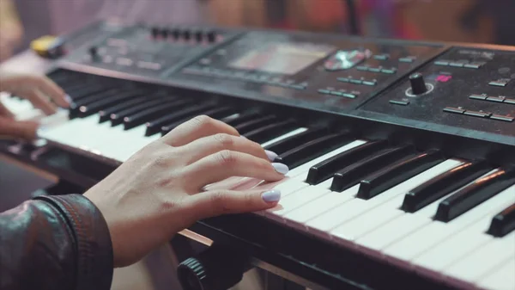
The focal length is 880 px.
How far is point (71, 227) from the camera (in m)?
0.65
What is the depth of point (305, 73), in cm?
87.1
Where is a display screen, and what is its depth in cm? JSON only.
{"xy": [282, 58], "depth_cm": 93.2}
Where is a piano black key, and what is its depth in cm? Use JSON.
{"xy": [443, 185], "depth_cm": 63.6}
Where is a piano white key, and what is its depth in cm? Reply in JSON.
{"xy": [364, 206], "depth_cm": 62.8}
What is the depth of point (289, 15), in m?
1.11
